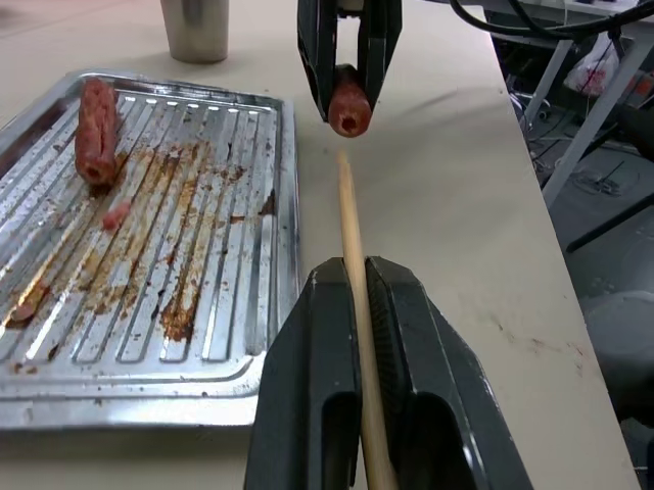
The distance from the camera to the wooden skewer at x=349, y=219 is 13 cm.
In the real scene, the wooden skewer at x=349, y=219 and point x=176, y=251 are separated by 8 cm, point to point.
Relative to the camera, point x=184, y=174 sits at a depth of 21 cm.
The range from the camera to the sausage at x=349, y=107 is 15 cm.
Out of point x=459, y=274 and point x=247, y=65, the one further from the camera is point x=247, y=65.
Seen from the camera, point x=407, y=192 lies at a depth of 22 cm.
